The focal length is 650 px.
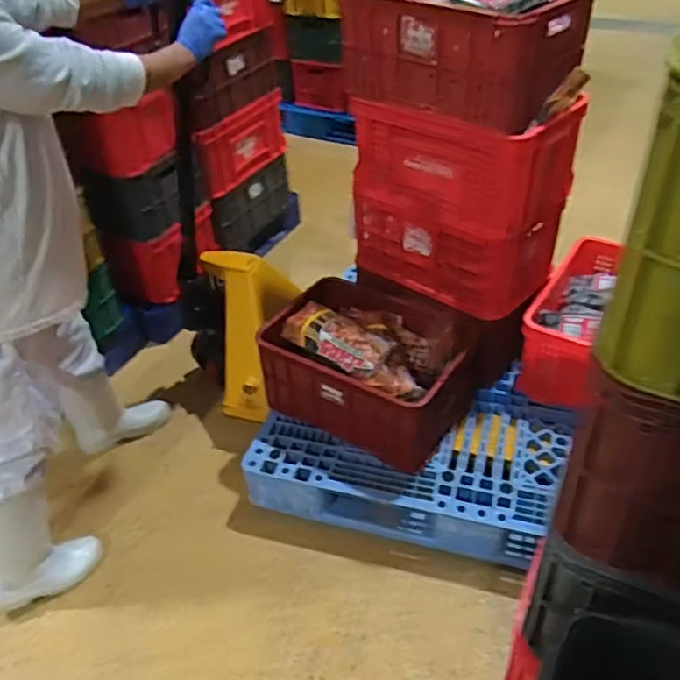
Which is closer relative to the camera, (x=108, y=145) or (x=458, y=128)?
(x=458, y=128)

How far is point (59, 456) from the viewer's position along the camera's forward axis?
1.830 m

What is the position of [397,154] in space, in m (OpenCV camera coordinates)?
(0.144, -0.464, 1.622)

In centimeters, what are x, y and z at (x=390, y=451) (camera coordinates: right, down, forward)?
(12.5, 27.7, 160.3)

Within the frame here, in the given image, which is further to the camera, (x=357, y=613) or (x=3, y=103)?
(x=357, y=613)

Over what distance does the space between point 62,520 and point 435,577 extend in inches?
39.37

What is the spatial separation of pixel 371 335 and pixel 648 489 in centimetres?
107.8

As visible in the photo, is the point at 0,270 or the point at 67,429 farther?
the point at 67,429

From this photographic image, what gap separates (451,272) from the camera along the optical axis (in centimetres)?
164.3

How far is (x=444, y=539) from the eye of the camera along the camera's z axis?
152.7 centimetres

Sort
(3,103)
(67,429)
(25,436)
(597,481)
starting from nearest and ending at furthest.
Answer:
(597,481)
(3,103)
(25,436)
(67,429)

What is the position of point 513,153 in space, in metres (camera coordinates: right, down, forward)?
(0.379, -0.408, 1.417)

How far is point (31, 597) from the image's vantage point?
1523 millimetres

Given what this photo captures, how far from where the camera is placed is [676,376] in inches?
19.46

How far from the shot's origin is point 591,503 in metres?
0.623

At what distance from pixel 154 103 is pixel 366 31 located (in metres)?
0.752

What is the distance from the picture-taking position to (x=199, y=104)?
7.131ft

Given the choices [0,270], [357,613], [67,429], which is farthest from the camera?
[67,429]

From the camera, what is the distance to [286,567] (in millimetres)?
1611

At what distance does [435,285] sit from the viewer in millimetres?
1690

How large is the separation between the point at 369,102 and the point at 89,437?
47.59 inches

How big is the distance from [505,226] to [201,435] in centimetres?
106.0

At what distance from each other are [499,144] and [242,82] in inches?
47.57
